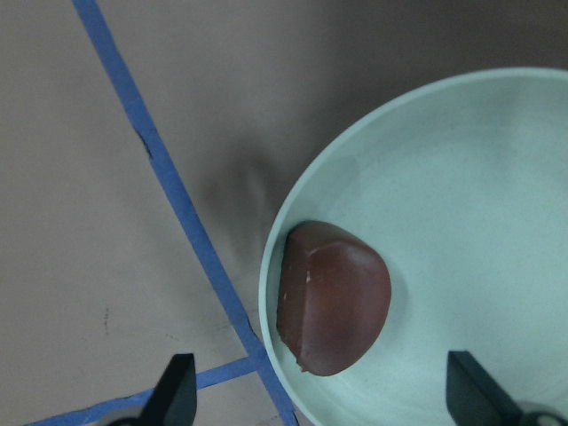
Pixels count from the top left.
Q: Give an estimate of the distance between pixel <528, 141> and pixel <356, 355>. Give it in cm. Tell me briefly.
A: Roughly 11.7 cm.
Q: What is the distance between the camera and pixel <341, 239>? Give it in cm. Tell me briefly.
A: 16.3 cm, roughly.
Q: What depth does the camera see pixel <356, 355> at? Give it in cm. Tell me briefly.
A: Close to 17.1 cm.
Q: how far is it pixel <455, 224> to pixel <169, 143>
Give it in cm. Tell me briefly.
A: The distance is about 13.8 cm.
